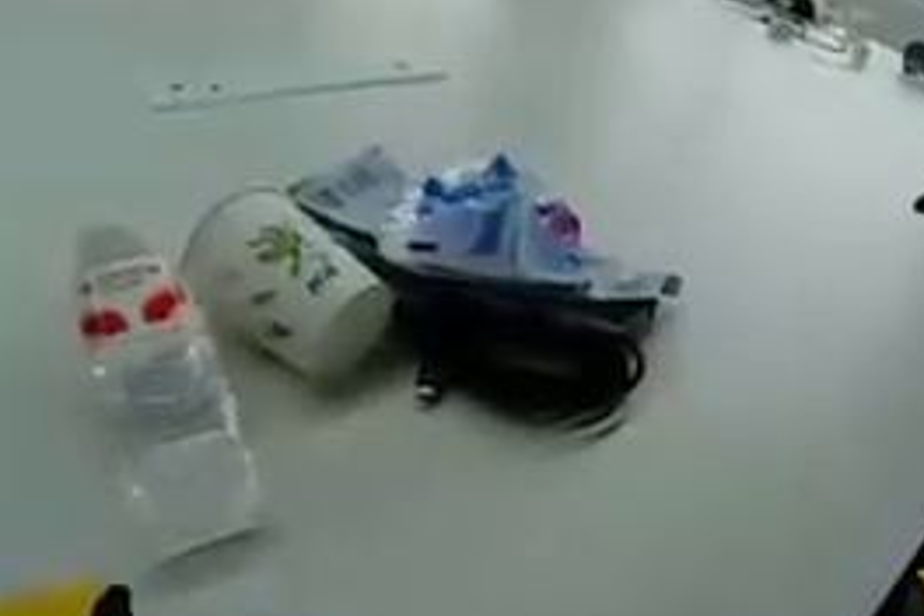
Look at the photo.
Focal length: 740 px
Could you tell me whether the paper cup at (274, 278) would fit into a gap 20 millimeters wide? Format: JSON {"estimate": false}
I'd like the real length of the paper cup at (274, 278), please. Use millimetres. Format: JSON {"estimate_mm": 96}
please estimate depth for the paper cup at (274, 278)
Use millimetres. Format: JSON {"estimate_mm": 305}
